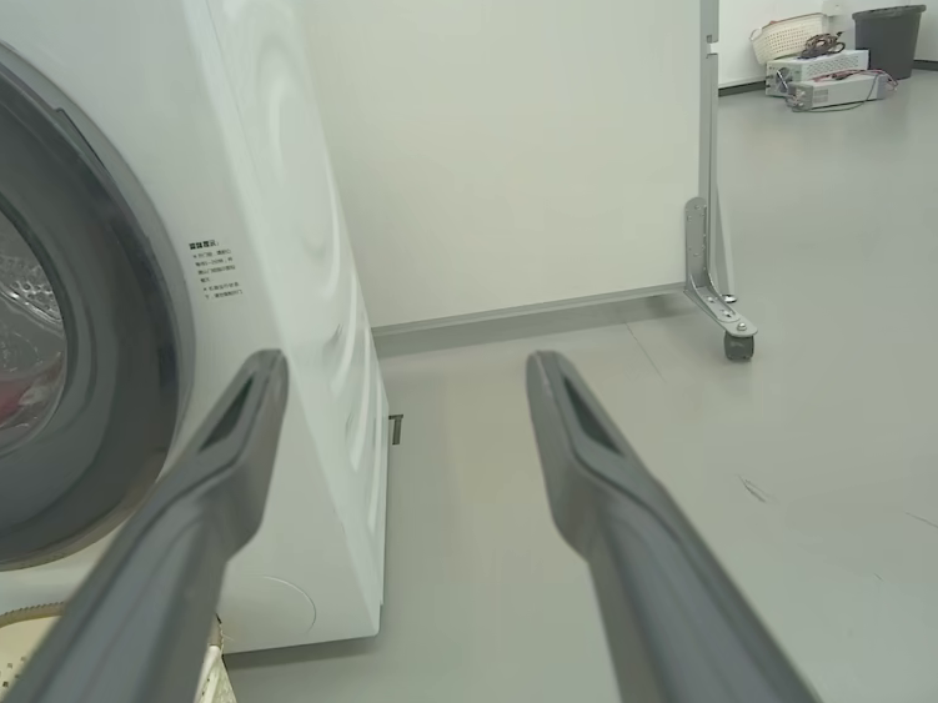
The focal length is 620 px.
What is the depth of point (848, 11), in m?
2.443
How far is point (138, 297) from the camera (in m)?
0.413
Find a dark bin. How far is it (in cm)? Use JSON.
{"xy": [888, 38], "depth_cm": 226.5}
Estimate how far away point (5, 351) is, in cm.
53.7
